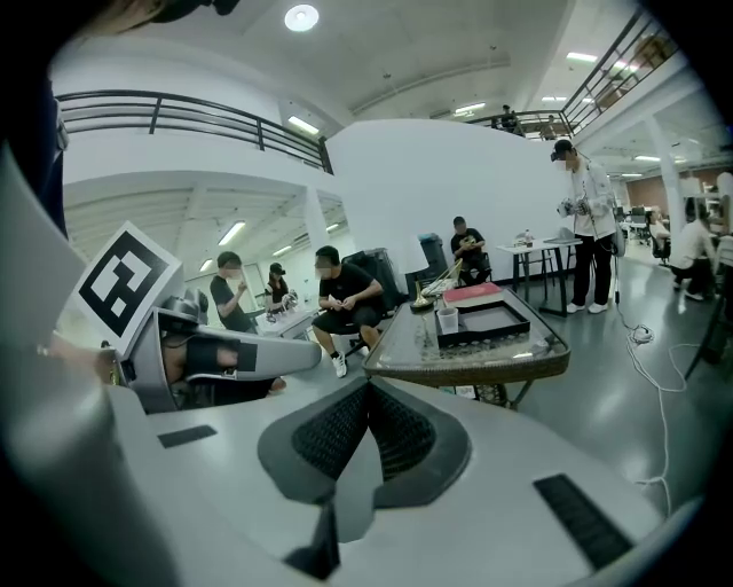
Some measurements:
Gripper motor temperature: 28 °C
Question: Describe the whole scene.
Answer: A gripper with dark textured jaws fills the foreground, with a black and white square marker at the left. Beyond it is a table with items on top, and several people are sitting or standing around a large white room. Loose white cables lie on the floor at the right, and railings run along an upper level.

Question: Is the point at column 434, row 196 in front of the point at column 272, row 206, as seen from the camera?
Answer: Yes.

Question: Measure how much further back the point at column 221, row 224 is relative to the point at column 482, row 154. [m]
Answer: Along the viewing axis, the point at column 221, row 224 lies beyond the point at column 482, row 154 by 0.74 m.

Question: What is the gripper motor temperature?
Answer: 28 °C

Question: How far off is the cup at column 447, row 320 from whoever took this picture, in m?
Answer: The range from the camera to the cup at column 447, row 320 is 0.52 m.

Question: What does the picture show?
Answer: A wide fisheye view past a gripper's dark jaws shows a table with a few items on it and several people in a bright, open room.

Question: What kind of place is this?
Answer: It is a large indoor workspace with white walls, a shiny grey floor and a railed upper level.

